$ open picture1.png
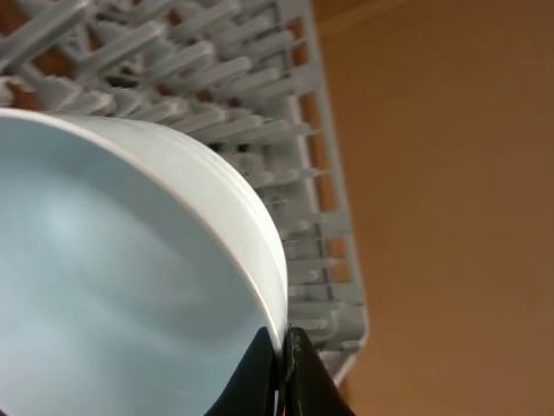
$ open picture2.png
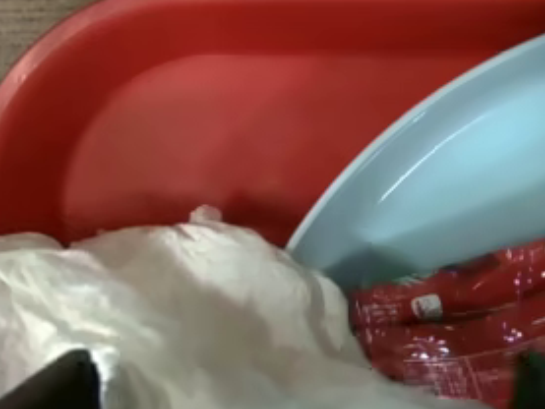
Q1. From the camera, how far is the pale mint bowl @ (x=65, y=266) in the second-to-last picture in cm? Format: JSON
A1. {"estimate_cm": 14.3}

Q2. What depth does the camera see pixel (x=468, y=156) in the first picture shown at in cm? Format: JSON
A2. {"estimate_cm": 52.5}

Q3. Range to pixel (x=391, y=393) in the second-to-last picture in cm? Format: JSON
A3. {"estimate_cm": 56.3}

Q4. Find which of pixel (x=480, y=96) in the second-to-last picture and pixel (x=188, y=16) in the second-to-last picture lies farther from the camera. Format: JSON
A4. {"estimate": "pixel (x=480, y=96) in the second-to-last picture"}

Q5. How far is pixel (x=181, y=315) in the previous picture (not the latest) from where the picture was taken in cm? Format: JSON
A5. {"estimate_cm": 15.0}

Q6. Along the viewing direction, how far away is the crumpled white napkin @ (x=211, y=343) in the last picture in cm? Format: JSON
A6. {"estimate_cm": 11.1}

